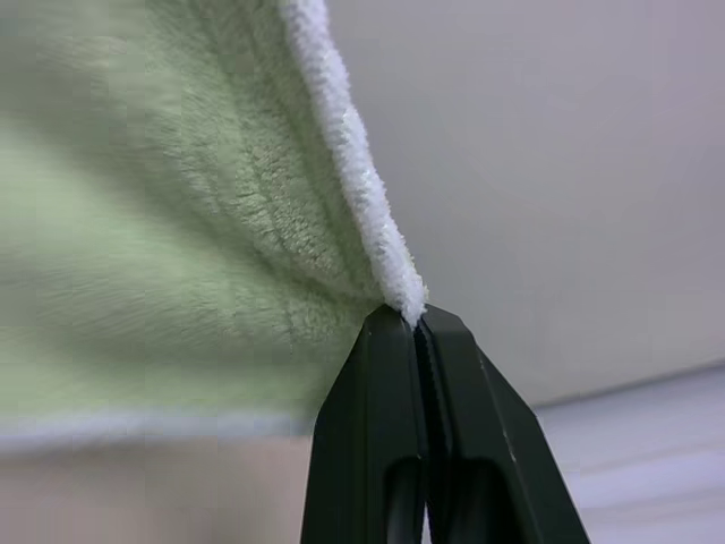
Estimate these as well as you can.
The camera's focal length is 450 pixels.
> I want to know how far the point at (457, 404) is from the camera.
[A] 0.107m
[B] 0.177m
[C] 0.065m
C
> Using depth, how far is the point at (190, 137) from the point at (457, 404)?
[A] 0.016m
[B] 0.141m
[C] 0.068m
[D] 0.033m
C
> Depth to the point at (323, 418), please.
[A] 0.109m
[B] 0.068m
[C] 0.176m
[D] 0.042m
B
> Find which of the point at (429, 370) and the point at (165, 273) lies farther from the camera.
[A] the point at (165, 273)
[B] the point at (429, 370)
A
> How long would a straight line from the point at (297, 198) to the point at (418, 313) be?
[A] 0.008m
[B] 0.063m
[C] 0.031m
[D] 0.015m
C
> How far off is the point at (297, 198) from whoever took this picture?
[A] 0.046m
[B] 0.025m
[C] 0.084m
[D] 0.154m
C
